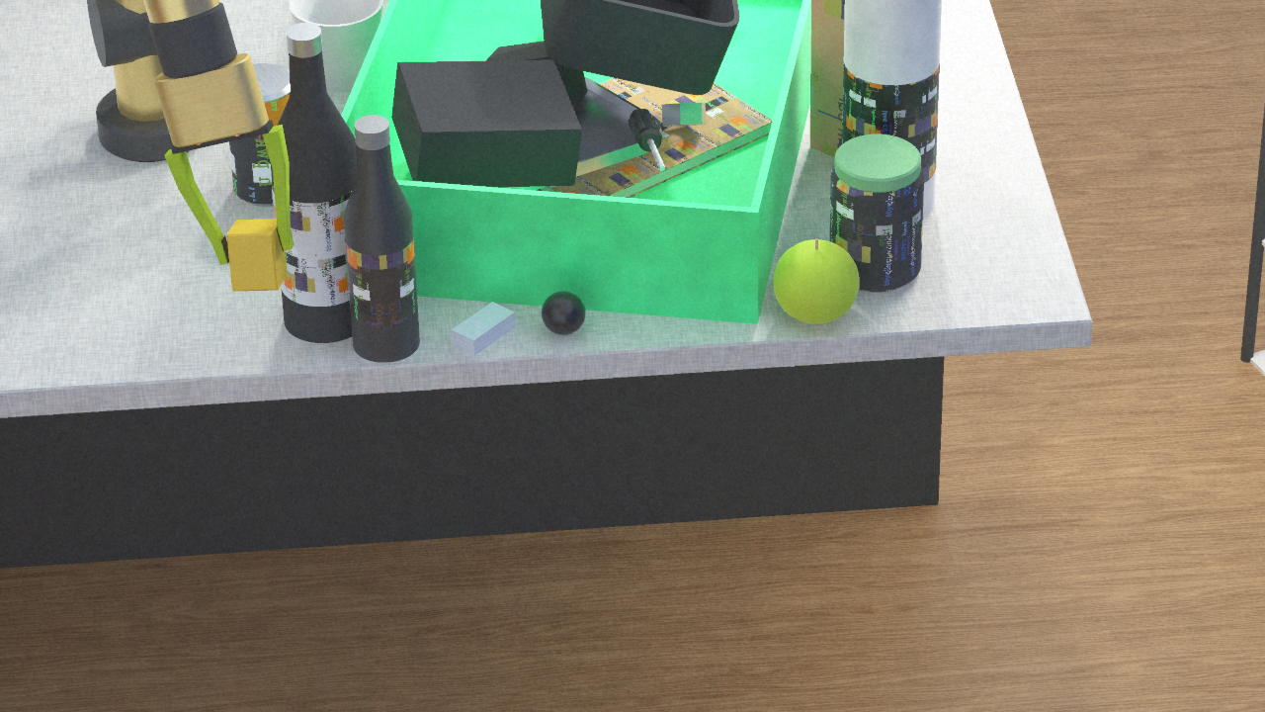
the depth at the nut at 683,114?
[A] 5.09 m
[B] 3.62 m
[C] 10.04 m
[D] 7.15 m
[B]
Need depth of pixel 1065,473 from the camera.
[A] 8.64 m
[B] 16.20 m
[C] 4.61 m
[C]
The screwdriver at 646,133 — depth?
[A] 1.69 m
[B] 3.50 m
[B]
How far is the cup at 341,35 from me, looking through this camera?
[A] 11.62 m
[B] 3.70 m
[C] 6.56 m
[B]
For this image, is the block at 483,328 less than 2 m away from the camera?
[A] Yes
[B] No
[B]
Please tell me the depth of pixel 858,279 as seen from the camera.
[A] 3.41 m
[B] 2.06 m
[A]
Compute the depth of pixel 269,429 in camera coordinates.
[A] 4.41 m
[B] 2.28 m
[A]
